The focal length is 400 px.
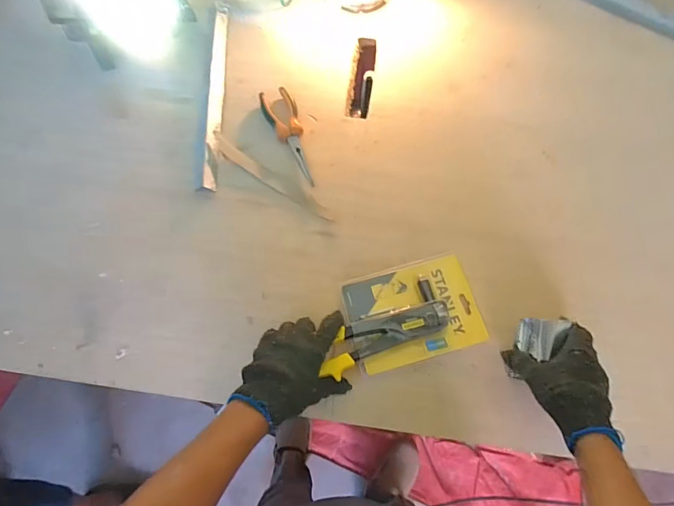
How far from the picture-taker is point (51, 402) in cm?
122.2

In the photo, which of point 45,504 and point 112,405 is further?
point 112,405

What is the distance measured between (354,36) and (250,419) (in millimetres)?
678

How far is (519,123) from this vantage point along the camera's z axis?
2.187ft

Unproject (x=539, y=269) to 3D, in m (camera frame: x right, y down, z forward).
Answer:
(0.298, 0.024, 0.595)

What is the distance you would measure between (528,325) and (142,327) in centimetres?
52.7

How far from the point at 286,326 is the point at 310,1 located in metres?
0.618

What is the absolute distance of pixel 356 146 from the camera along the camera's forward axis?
67.3 centimetres

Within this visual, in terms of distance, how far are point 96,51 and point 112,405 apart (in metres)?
0.948

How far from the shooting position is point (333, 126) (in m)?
0.685

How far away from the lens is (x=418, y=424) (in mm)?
553

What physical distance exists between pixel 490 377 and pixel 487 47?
57.1 centimetres

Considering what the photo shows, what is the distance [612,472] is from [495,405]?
0.559 feet

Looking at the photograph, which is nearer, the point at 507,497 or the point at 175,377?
the point at 175,377

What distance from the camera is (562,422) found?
1.470 ft

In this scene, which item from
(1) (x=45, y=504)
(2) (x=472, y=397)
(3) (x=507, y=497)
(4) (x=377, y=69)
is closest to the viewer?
(2) (x=472, y=397)

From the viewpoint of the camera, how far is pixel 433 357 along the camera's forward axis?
0.565 m

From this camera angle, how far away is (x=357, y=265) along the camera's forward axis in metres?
0.620

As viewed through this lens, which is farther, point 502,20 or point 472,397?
point 502,20

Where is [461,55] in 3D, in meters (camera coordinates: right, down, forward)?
(0.225, -0.357, 0.731)

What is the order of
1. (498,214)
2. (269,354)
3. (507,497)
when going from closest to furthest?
(269,354), (498,214), (507,497)

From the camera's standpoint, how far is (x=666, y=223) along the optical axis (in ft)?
2.034

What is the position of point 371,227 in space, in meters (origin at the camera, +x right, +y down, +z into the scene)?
(0.054, -0.040, 0.639)
